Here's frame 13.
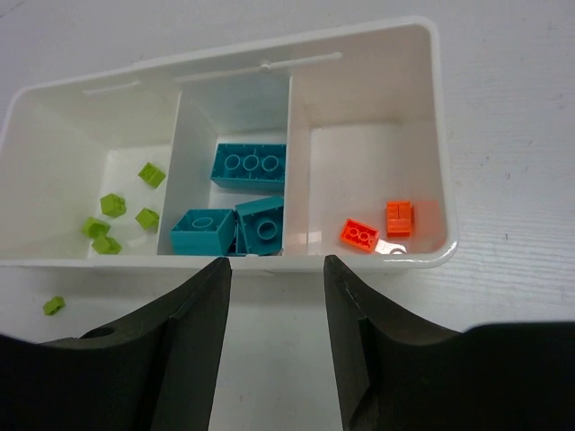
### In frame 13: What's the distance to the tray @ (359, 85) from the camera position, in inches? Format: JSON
{"value_in": 9.6}

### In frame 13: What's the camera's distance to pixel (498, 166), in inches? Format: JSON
{"value_in": 9.9}

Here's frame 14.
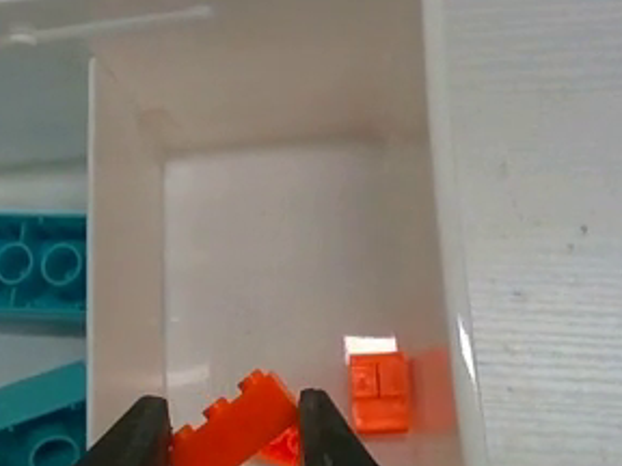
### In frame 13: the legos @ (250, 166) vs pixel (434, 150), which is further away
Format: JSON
{"value": "legos @ (250, 166)"}

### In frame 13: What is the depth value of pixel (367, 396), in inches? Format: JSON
{"value_in": 2.8}

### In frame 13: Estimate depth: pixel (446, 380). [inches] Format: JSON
{"value_in": 1.7}

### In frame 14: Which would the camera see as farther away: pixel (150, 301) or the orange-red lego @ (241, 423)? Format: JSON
{"value": "pixel (150, 301)"}

